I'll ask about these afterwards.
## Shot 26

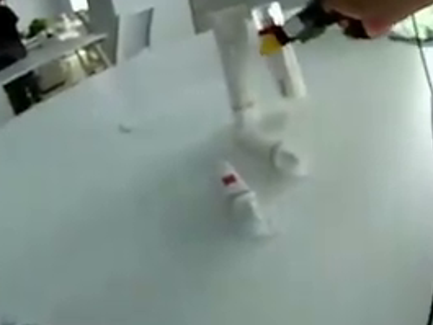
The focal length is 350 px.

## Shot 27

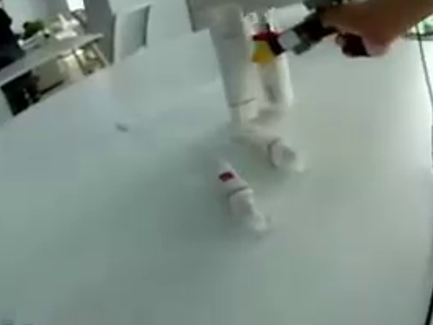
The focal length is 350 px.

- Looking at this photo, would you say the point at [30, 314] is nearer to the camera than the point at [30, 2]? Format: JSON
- {"result": true}
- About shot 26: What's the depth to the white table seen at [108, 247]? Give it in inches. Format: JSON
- {"result_in": 14.2}
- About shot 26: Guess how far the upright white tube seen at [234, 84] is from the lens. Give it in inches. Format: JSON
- {"result_in": 19.5}
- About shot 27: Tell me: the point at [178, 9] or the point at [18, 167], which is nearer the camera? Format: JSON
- {"result": "point at [18, 167]"}
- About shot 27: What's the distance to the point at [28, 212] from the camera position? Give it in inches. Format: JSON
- {"result_in": 18.3}
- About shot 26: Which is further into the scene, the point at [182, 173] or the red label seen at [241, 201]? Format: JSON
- {"result": "point at [182, 173]"}
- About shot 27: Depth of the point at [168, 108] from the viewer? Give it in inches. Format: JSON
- {"result_in": 25.6}
